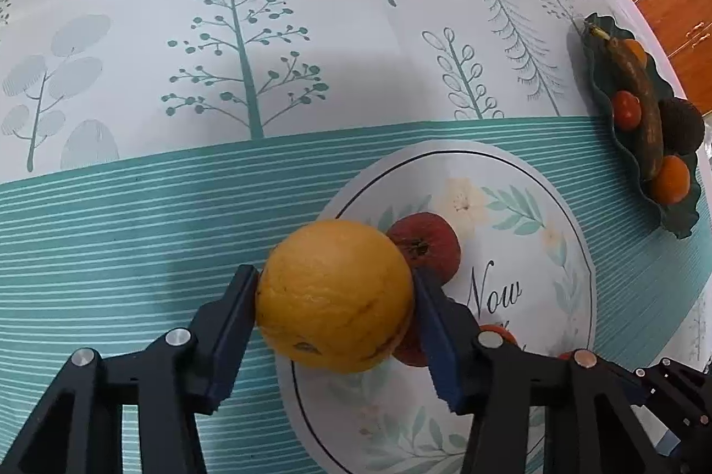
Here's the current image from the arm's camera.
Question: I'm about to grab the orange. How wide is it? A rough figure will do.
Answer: Roughly 5 cm.

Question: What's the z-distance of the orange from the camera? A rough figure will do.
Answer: Roughly 9 cm.

